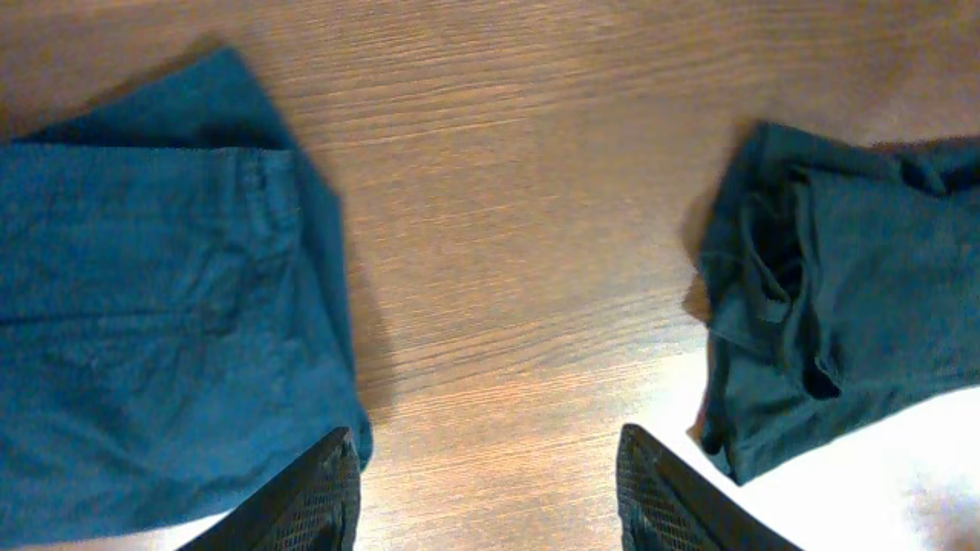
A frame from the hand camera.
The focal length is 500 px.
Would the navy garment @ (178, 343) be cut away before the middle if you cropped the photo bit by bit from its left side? yes
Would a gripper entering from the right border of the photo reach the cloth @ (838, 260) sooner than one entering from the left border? yes
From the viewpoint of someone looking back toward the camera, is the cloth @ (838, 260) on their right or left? left
